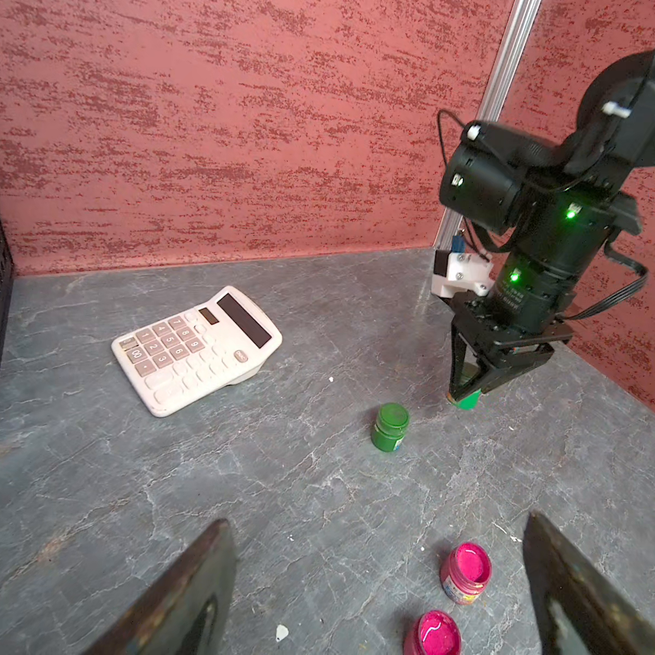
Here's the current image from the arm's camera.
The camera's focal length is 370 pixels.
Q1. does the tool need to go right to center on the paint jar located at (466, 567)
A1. yep

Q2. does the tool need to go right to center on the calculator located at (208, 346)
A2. nope

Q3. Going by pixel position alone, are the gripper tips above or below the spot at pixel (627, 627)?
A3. In the picture, the gripper tips are above the spot at pixel (627, 627).

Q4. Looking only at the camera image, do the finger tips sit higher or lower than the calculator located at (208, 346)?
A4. In the camera image, the finger tips appear lower than the calculator located at (208, 346).

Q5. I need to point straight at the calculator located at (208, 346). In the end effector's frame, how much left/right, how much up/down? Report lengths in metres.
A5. Move the gripper 0.19 m left and 0.12 m down.

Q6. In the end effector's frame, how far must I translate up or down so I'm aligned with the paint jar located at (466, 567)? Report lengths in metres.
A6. The up/down move of the end effector in its own frame that lines it up with the paint jar located at (466, 567) is 0.20 m down.

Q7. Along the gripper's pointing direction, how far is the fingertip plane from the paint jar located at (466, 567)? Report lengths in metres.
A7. Around 0.12 m forward.

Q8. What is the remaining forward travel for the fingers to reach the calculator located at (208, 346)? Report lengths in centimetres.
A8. Around 29 cm to go.

